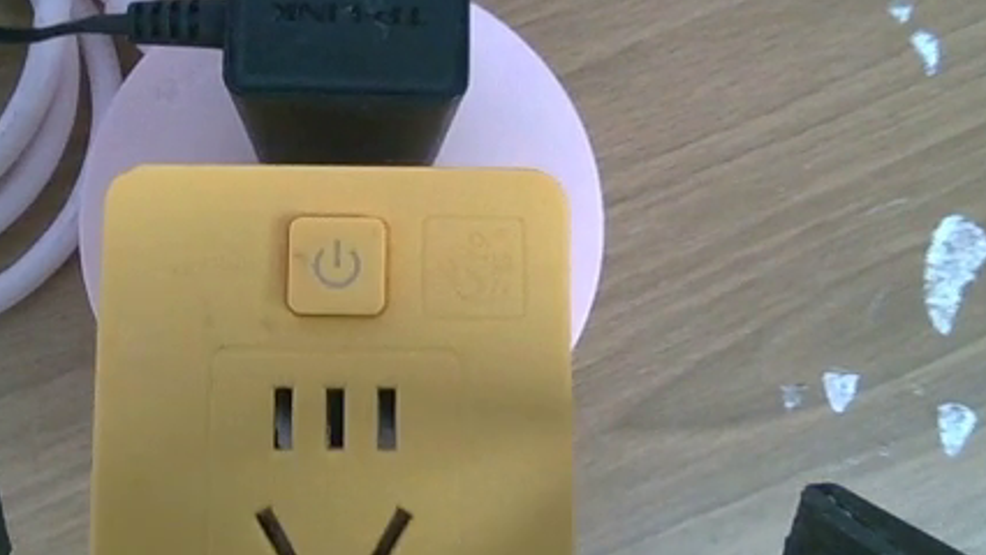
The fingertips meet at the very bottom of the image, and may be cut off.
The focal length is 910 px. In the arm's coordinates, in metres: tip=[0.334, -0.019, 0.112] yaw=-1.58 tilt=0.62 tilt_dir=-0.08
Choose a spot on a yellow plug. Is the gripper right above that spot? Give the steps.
Yellow plug: at (332, 419)
Going straight down, the gripper lands at: (385, 527)
Error right in the picture ≈ -0.006 m
Error up in the picture ≈ 0.013 m
Picture right, in the arm's axes = (cos(yaw), sin(yaw)) = (cos(-1.58), sin(-1.58)) = (-0.009, -1.000)
Picture up, in the arm's axes = (-sin(yaw), cos(yaw)) = (1.000, -0.009)
Move = error right * picture right + error up * picture up = -0.006 * (-0.009, -1.000) + 0.013 * (1.000, -0.009) = (0.013, 0.006) m
New position = tip + move = (0.334, -0.019) + (0.013, 0.006) = (0.347, -0.013) m
Distance to move = sqrt(0.013^2 + 0.006^2) = 0.014 m
Lined up (within 0.02 m)? 0.014 < 0.02, so yes
